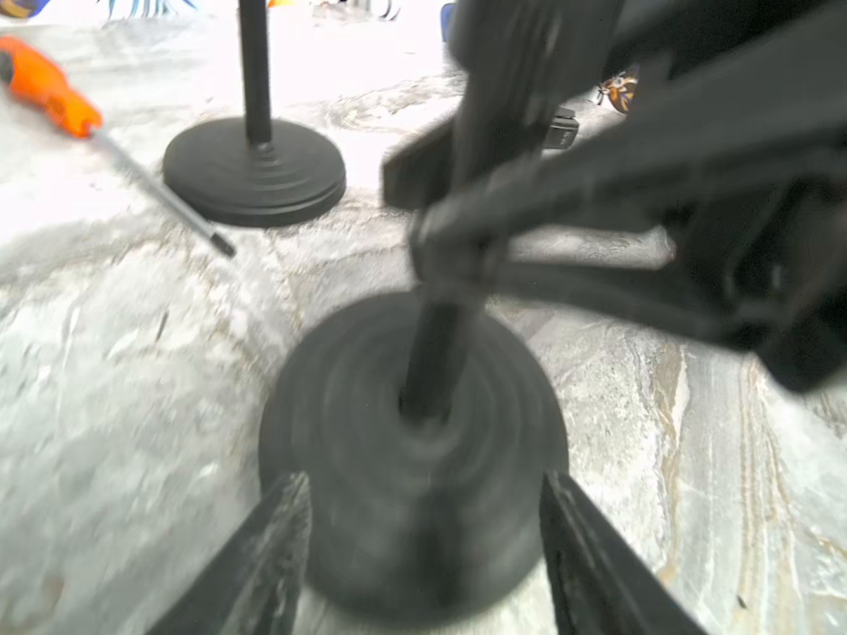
Question: How far to go forward till I'm level with the screwdriver located at <33, 78>? Use cm. Leave out the unit.
Answer: 23.3

Question: Along the approach vector, what's the offset from the TCP to the stand located at <257, 170>? Use cm. Leave out the unit.
Answer: 19.4

Question: what in-plane offset gets the end effector aligned with the stand located at <257, 170> in the wrist cam view
Use cm. Leave out the unit. Positive means right and down.
Answer: [-10.5, -1.4]

Question: How much do the fingers need to go left or right to get in line with the screwdriver located at <33, 78>? Use cm. Leave out the unit. Positive means right.
Answer: -25.6

